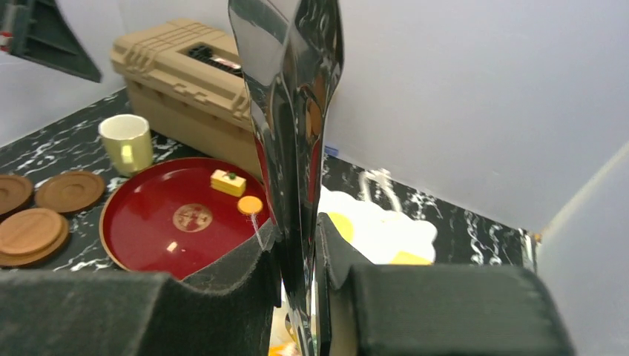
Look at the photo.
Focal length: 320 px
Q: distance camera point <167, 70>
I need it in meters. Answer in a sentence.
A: In this image, the depth of point <167, 70> is roughly 0.625 meters.
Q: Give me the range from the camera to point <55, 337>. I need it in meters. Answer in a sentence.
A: In camera coordinates, point <55, 337> has a depth of 0.029 meters.
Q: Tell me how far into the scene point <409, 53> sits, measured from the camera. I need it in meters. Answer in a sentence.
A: Point <409, 53> appears at a camera distance of 0.659 meters.
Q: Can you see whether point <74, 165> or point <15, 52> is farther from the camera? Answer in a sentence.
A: Between point <74, 165> and point <15, 52>, the greater distance from the camera belongs to point <74, 165>.
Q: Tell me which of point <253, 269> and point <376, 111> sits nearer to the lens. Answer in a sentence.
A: Out of point <253, 269> and point <376, 111>, closest to the camera is point <253, 269>.
